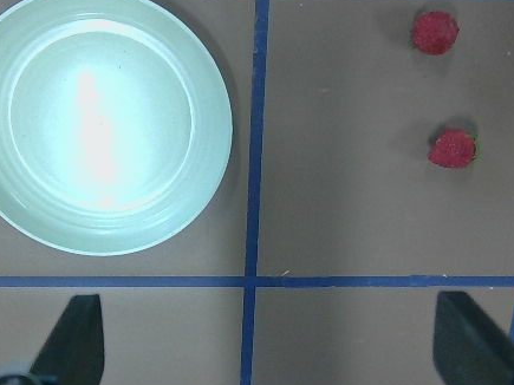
1. Can you tell me whether the plate near (93,112) or the strawberry near (453,151) is smaller in real life?
the strawberry
2. The strawberry near (453,151): which way does the plate near (93,112) have to move to get there, right or left?
right
